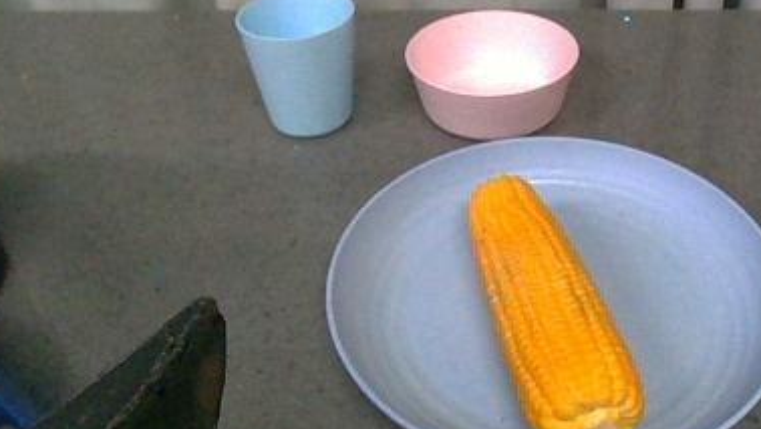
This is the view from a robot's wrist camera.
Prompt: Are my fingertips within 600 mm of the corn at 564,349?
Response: yes

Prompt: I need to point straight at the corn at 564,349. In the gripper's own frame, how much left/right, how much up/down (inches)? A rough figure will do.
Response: right by 1 in, down by 7 in

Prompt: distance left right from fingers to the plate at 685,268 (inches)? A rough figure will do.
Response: right by 4 in

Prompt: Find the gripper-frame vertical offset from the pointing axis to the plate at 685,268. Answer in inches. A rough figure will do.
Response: down by 8 in

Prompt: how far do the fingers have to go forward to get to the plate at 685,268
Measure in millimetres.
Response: 263 mm

